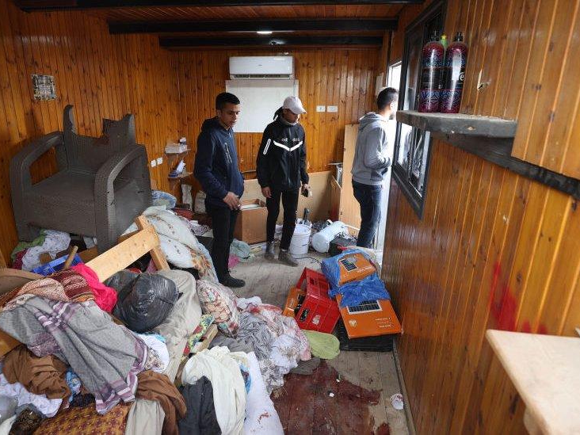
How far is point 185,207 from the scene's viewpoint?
522cm

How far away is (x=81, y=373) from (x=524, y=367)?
153 centimetres

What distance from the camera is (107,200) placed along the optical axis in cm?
238

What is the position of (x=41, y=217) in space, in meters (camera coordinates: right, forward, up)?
(-1.65, 2.47, 0.00)

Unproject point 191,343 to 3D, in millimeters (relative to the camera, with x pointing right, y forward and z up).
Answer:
(-542, 2062, -690)

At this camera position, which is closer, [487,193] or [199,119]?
[487,193]

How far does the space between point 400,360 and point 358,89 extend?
412cm

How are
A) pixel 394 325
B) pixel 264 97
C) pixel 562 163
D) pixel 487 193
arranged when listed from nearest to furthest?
1. pixel 562 163
2. pixel 487 193
3. pixel 394 325
4. pixel 264 97

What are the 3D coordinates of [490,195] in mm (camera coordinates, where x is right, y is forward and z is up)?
(647, 1238, 72)

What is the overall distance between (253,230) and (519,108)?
12.1 ft

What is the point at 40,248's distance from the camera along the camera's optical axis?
95.5 inches

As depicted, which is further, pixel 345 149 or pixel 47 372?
pixel 345 149

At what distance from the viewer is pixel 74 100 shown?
3.29m

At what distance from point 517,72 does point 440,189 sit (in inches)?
29.1

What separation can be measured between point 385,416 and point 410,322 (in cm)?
55

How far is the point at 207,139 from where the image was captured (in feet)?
10.2

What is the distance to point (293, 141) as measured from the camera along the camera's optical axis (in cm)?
375

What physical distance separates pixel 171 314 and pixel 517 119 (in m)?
1.78

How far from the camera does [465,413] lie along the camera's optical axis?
1.35m

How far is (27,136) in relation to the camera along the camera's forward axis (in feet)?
8.86

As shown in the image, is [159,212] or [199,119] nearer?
[159,212]

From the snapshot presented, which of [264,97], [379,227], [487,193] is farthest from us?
[264,97]

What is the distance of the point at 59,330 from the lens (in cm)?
147
